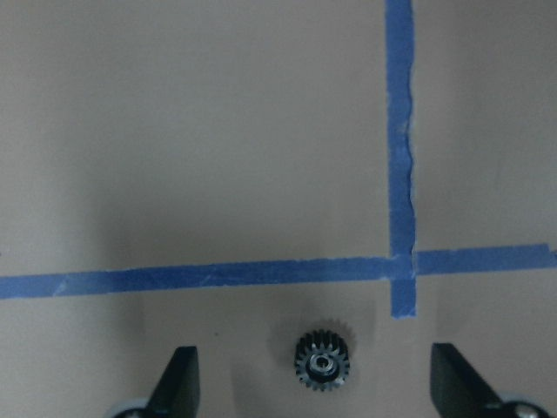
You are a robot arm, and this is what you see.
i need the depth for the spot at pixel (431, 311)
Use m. 0.165
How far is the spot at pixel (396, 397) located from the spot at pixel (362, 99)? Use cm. 12.6
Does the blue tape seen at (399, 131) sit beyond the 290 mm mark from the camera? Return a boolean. false
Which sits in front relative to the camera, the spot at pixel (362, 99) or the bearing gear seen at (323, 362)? spot at pixel (362, 99)
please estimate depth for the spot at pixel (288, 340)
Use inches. 6.7
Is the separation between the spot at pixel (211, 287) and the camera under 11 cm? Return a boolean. false
